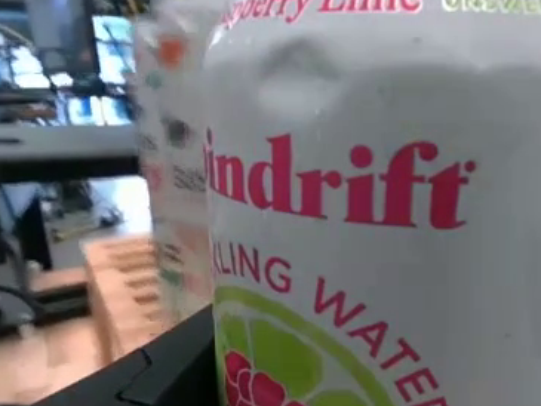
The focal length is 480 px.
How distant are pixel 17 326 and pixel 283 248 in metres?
0.64

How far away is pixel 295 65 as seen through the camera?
0.06 meters

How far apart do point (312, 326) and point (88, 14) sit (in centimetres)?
102.3

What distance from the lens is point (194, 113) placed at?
151mm

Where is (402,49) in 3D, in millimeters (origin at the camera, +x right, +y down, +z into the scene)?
(14, -17, 51)

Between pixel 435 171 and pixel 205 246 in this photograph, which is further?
pixel 205 246

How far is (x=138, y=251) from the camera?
39.3 cm

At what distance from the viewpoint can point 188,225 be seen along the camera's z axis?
0.17m

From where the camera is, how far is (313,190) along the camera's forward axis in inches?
2.26

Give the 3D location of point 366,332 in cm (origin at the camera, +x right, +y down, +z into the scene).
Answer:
(1.2, 1.6, 5.8)

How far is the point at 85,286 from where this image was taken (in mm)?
707

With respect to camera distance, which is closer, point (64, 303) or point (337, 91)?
point (337, 91)

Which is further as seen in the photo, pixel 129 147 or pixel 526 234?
pixel 129 147

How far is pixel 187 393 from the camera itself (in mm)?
72

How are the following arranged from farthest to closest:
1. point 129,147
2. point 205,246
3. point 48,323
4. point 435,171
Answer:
point 129,147, point 48,323, point 205,246, point 435,171

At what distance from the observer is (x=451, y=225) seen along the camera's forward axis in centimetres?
5.3

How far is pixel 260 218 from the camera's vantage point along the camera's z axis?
63mm

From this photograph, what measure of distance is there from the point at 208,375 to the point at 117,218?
12.317ft

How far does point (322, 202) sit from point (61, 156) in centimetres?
104.7

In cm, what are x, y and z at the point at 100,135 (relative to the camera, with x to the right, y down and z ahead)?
(-42.3, -16.9, 130.7)

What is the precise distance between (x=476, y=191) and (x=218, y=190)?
35 mm

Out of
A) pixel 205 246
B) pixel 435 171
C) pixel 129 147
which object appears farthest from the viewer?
pixel 129 147
